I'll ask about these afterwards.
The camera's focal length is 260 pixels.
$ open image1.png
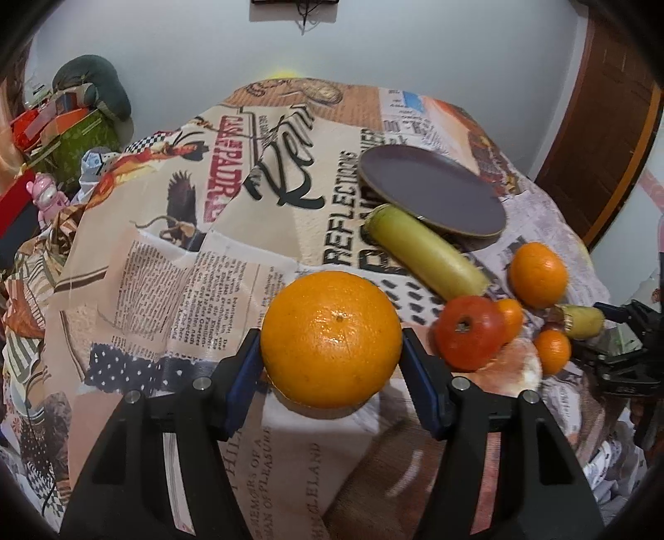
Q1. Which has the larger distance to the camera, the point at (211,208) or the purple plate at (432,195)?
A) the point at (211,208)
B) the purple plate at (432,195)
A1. B)

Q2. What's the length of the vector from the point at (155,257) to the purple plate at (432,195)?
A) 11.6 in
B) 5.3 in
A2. A)

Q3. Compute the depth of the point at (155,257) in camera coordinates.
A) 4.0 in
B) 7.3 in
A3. B)

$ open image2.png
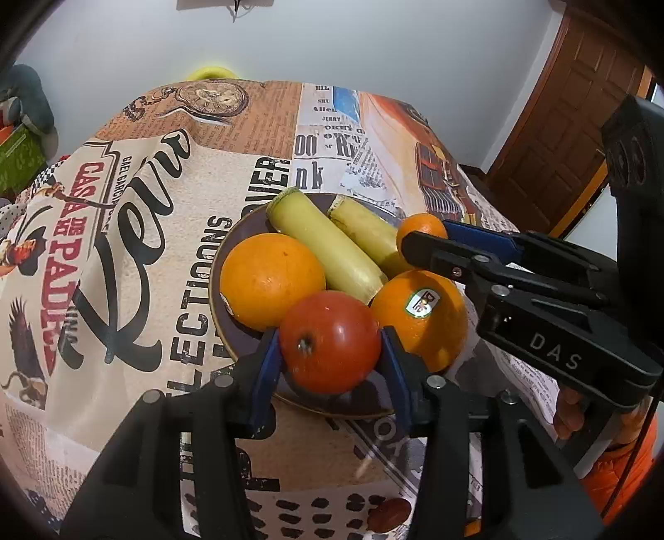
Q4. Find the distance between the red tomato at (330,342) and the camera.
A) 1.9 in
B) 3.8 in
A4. B)

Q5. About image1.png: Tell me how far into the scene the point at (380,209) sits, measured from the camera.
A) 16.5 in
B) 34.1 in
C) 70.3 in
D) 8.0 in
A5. D)

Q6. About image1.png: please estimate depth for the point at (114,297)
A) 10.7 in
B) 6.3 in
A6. B)

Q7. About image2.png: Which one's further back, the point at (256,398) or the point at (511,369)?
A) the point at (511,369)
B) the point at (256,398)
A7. A)

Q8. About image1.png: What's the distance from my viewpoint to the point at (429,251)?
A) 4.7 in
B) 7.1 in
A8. B)

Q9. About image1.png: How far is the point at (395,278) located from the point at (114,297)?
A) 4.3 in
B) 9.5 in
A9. B)

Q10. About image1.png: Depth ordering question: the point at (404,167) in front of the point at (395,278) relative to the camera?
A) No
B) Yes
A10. A)

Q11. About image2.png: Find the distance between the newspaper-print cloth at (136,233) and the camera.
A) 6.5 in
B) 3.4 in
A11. A)

